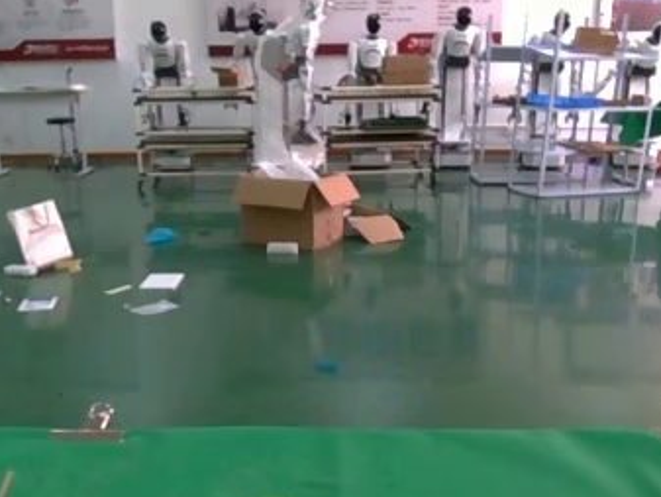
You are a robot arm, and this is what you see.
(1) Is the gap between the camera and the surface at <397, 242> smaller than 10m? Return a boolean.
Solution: true
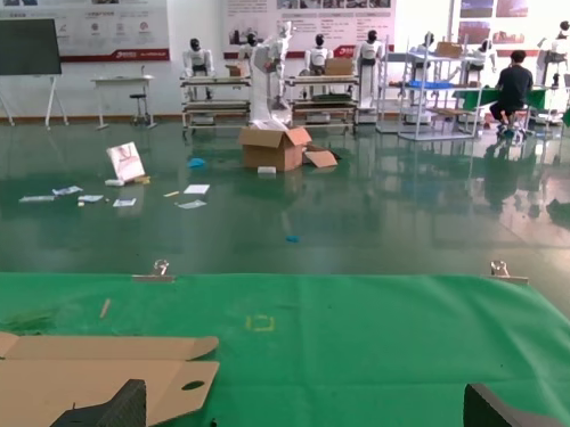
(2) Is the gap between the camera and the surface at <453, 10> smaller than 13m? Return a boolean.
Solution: true
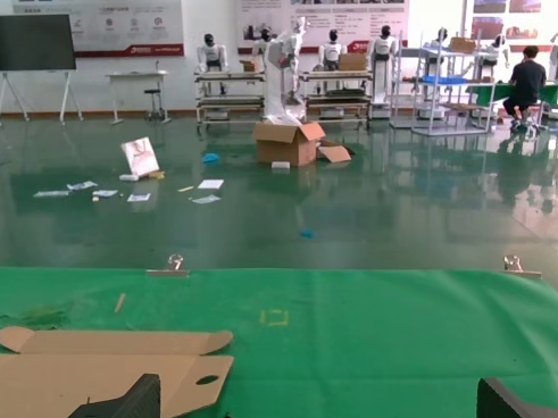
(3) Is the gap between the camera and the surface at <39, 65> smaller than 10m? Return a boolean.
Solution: true
